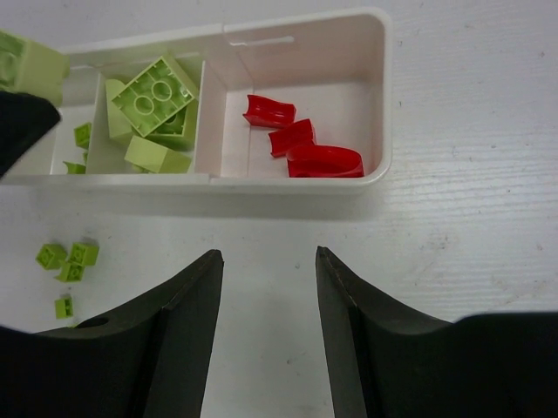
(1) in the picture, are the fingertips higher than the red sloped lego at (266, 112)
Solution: No.
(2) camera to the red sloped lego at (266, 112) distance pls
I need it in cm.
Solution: 24.1 centimeters.
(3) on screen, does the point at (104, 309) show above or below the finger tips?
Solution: Below.
